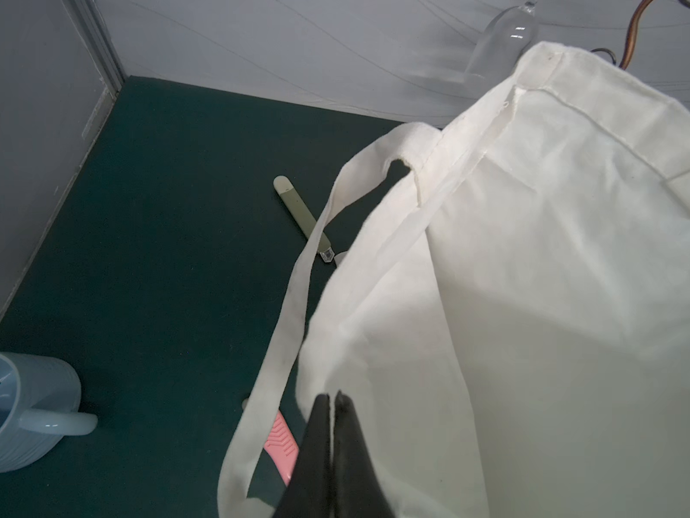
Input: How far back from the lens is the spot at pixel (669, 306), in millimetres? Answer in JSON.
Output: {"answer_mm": 163}
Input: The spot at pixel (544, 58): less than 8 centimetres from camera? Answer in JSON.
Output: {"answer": false}
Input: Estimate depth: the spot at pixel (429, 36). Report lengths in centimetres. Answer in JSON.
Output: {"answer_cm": 49.7}
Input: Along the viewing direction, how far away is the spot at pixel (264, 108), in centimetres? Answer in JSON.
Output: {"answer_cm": 56.7}
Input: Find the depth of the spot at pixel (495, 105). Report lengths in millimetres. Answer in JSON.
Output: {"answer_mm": 146}
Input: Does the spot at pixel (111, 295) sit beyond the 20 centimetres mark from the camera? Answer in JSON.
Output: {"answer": true}
